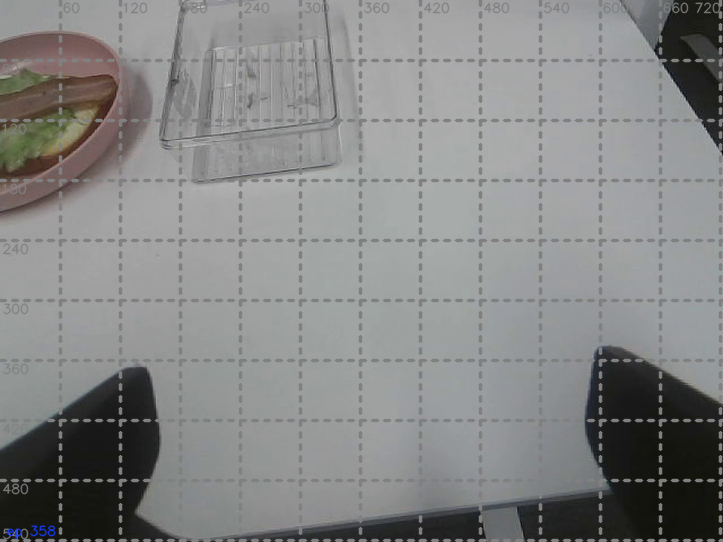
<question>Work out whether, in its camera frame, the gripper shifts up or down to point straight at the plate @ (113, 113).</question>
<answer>Up from the camera's view.</answer>
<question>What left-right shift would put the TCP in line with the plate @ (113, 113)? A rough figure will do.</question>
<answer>It's 0.19 meters to the left.</answer>
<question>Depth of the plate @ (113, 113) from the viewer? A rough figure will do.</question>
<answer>Approximately 0.46 meters.</answer>
